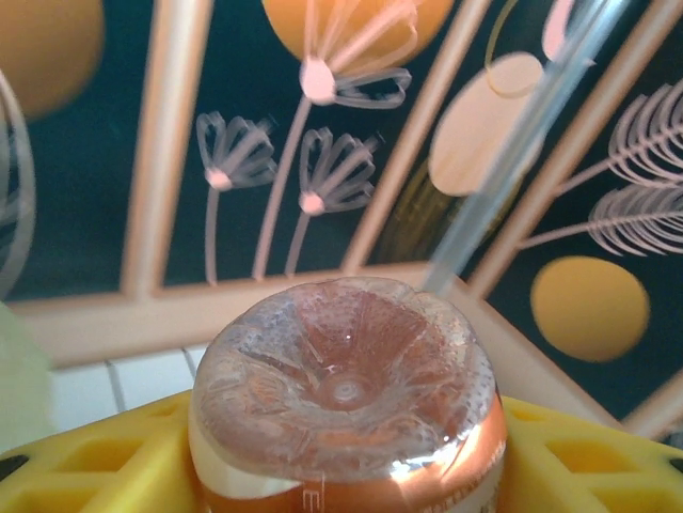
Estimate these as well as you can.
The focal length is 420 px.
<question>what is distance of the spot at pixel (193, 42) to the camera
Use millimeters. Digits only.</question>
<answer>386</answer>
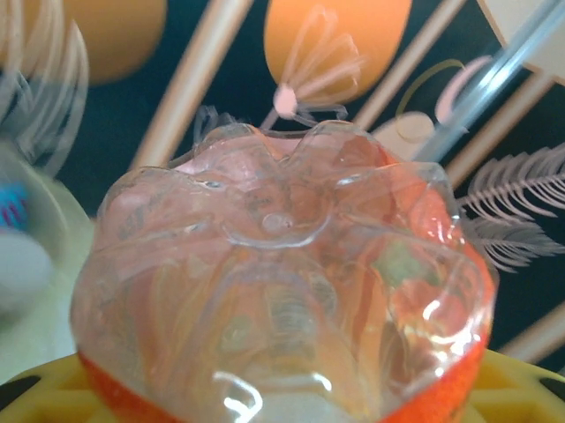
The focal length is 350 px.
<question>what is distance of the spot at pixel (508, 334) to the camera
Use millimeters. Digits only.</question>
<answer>694</answer>
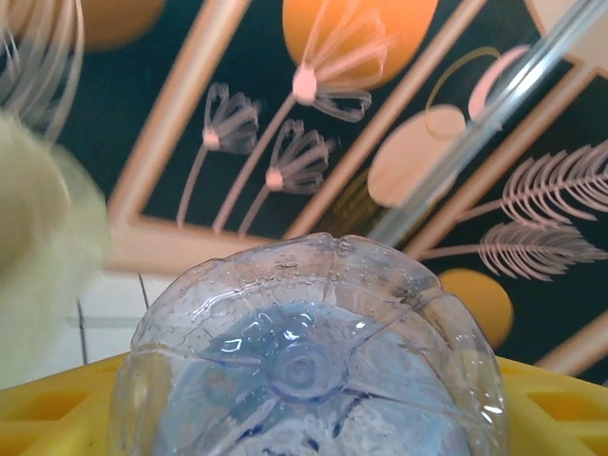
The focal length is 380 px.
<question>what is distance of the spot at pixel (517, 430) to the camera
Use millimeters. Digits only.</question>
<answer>65</answer>
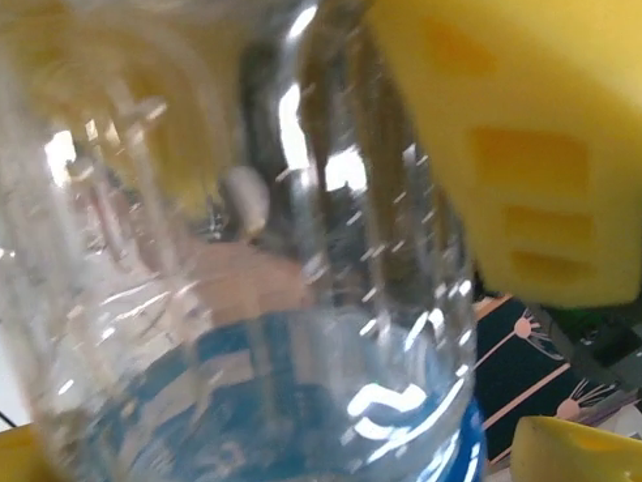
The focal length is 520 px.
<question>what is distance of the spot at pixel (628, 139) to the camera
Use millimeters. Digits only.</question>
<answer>40</answer>
